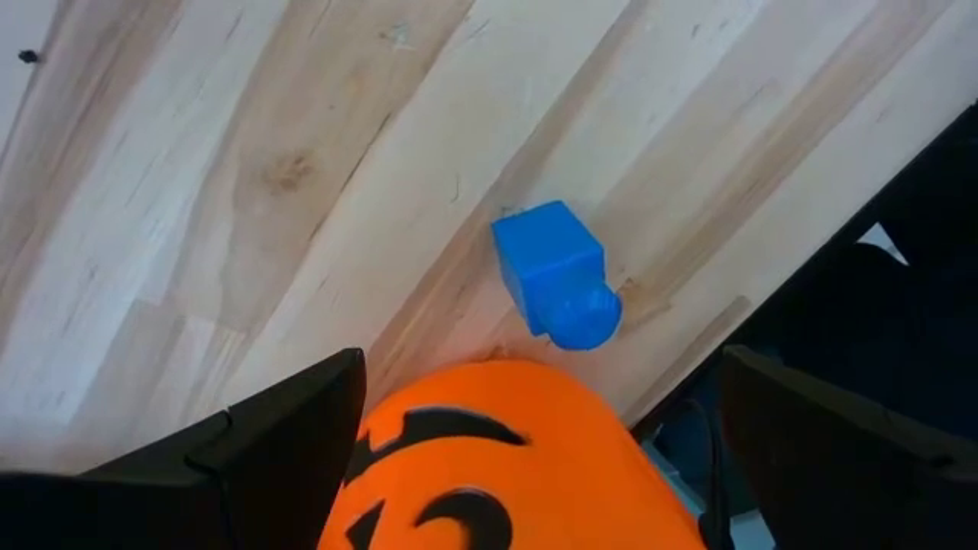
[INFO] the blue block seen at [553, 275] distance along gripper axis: 6.4 centimeters.
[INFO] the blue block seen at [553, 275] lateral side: Right.
